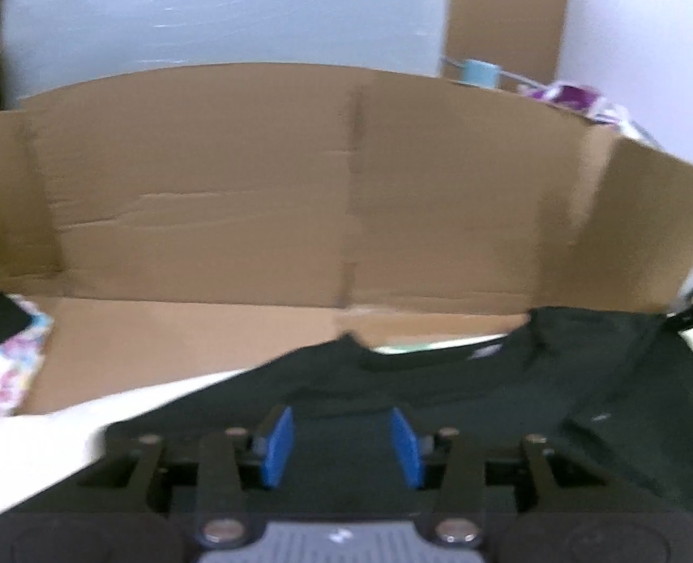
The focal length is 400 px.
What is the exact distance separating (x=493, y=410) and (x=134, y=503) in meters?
0.241

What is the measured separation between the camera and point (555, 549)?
0.045 m

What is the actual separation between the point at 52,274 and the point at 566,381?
1.619 ft

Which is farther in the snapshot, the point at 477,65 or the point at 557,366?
the point at 477,65

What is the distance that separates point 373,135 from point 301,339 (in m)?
0.179

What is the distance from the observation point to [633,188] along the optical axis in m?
0.284

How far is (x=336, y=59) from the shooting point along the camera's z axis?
298mm

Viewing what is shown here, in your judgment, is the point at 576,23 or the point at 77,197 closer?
the point at 77,197

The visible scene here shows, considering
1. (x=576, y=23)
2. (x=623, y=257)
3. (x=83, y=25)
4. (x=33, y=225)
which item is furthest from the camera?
(x=576, y=23)

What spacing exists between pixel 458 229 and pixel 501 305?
3.95 inches

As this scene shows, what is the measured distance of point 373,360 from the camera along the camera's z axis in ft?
0.891

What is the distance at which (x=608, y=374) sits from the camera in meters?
0.282

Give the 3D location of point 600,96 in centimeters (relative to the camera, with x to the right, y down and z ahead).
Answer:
(27.0, -20.5, 32.4)

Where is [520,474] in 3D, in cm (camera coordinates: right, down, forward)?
(4.2, 4.6, 8.0)

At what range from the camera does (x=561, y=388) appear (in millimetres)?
269

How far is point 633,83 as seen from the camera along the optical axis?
40.7 centimetres

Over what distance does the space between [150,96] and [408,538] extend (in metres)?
0.318

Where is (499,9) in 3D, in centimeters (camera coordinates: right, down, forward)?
(23.4, -42.6, 47.0)

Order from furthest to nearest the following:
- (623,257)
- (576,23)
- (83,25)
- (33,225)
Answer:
(576,23)
(623,257)
(33,225)
(83,25)

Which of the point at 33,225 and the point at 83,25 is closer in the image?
the point at 83,25

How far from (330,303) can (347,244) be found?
0.062m

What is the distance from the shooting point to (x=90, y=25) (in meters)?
0.237

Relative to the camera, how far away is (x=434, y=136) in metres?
0.292
